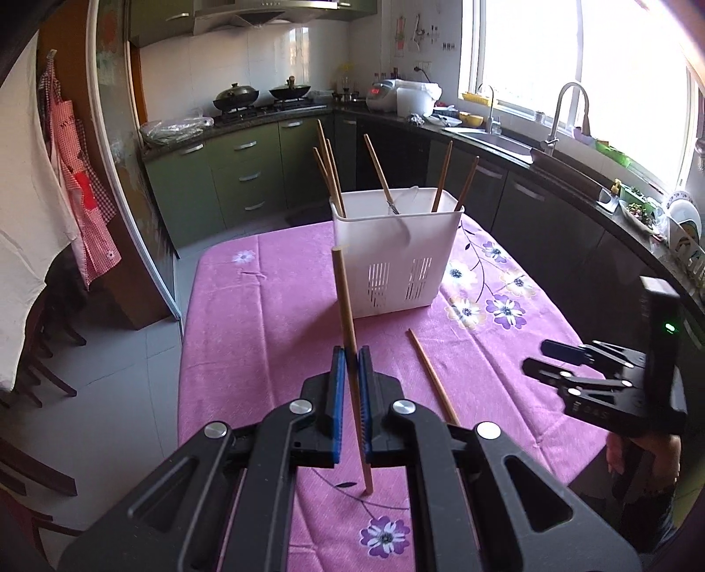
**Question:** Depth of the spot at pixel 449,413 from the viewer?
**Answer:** About 26.7 centimetres

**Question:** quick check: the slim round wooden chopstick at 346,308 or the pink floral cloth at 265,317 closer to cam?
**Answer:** The slim round wooden chopstick

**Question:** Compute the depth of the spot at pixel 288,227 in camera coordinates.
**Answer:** About 186.0 centimetres

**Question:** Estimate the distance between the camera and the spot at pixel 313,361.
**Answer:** About 32.3 centimetres

